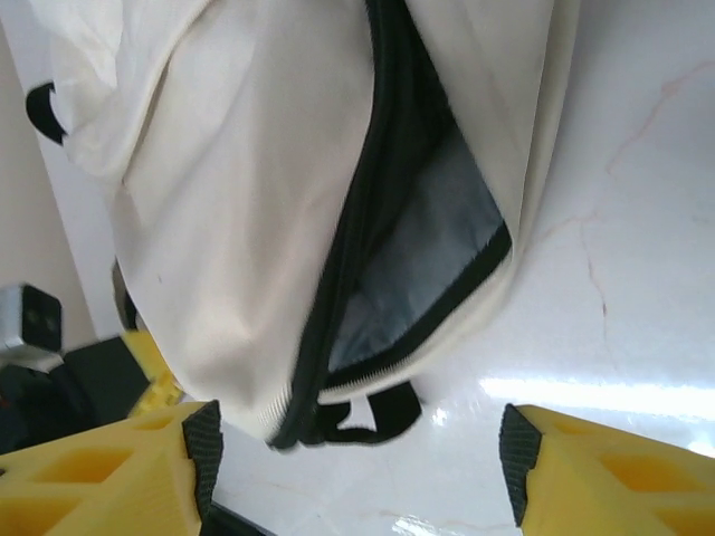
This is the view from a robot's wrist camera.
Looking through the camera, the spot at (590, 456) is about 2.7 in away.
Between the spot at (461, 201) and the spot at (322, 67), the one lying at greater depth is the spot at (461, 201).
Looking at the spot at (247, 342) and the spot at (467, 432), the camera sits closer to the spot at (247, 342).
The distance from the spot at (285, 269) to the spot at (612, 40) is 5.1 in.
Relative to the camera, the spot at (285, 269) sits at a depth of 5.8 in.
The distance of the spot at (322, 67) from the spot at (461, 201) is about 2.8 in.
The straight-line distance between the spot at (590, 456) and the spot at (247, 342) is 4.5 in.
